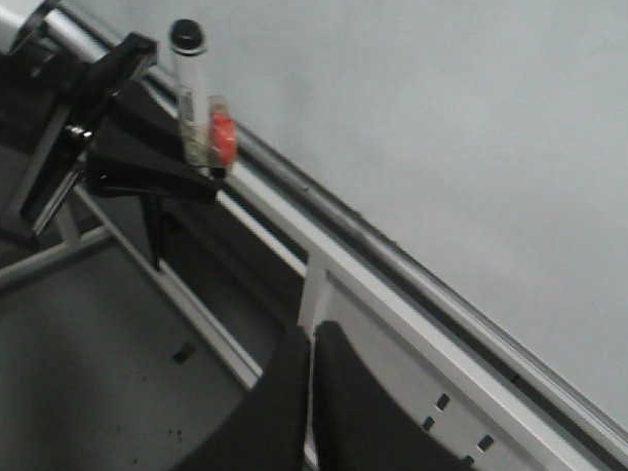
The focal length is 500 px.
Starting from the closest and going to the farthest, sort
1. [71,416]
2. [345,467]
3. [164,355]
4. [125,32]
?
1. [345,467]
2. [125,32]
3. [71,416]
4. [164,355]

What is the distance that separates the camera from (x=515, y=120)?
0.756ft

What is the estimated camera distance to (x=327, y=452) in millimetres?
82

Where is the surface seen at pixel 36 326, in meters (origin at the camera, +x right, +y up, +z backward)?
(-0.657, -0.216, -1.209)

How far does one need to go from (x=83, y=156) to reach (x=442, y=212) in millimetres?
199

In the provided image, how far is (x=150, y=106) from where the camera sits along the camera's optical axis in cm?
28.7

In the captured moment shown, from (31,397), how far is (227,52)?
3.318 feet

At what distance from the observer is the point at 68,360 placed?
1.160 metres

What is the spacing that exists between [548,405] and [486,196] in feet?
0.455

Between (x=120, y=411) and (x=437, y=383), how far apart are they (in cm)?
91.0

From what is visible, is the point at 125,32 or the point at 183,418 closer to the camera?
the point at 125,32

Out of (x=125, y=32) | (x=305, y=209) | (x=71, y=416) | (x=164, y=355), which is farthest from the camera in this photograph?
(x=164, y=355)

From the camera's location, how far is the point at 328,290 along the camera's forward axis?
0.432m

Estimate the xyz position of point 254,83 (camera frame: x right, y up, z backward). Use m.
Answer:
(-0.043, 0.112, -0.369)

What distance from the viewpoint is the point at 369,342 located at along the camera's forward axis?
0.428 m

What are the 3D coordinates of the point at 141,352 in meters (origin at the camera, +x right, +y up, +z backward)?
(-0.407, -0.275, -1.197)

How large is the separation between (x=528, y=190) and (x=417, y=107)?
0.072m

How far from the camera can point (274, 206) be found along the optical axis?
424mm

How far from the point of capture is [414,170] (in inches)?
11.45

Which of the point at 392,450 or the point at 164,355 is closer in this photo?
the point at 392,450

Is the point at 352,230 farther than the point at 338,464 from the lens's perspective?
Yes

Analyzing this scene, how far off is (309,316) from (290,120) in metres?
0.193

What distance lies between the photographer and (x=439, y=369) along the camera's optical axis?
1.224 ft
